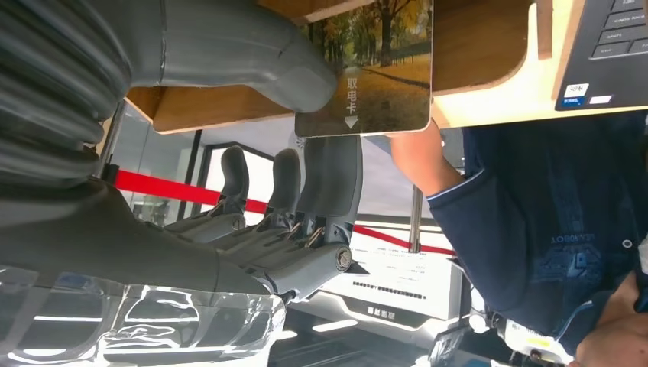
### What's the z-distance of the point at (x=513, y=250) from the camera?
49.9 cm.

